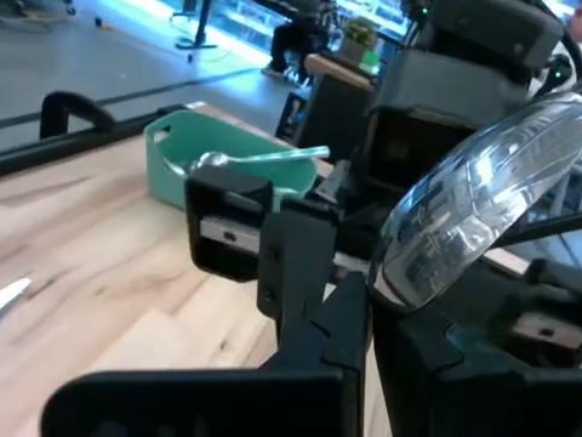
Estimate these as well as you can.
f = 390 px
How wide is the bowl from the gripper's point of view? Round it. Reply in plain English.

The real width of the bowl is roughly 2cm.

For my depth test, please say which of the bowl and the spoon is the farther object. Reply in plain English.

Given the bowl and the spoon, the farther one from the lens is the spoon.

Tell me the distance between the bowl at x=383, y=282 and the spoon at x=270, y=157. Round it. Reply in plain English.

From the bowl to the spoon it is 48cm.

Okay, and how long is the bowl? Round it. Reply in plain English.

The real-world length of the bowl comes to approximately 6cm.

